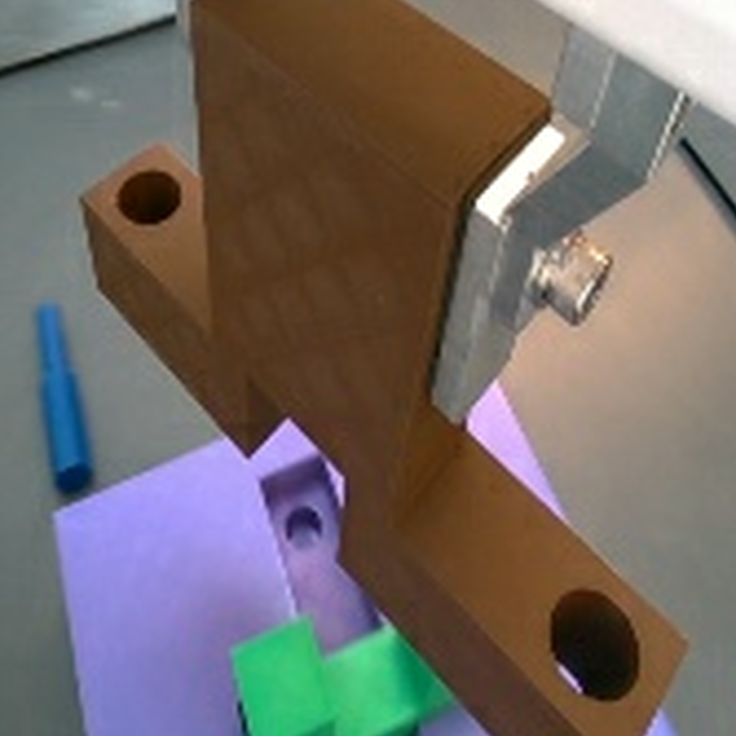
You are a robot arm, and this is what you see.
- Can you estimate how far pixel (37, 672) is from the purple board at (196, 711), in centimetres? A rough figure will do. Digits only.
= 11
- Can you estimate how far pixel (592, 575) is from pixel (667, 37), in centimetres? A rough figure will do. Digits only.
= 12
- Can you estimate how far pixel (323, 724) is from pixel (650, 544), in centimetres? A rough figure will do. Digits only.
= 23
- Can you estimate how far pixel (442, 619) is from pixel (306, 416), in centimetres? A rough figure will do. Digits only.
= 5
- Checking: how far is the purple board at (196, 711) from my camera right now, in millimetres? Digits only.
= 286
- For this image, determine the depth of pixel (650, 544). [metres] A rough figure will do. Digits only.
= 0.40
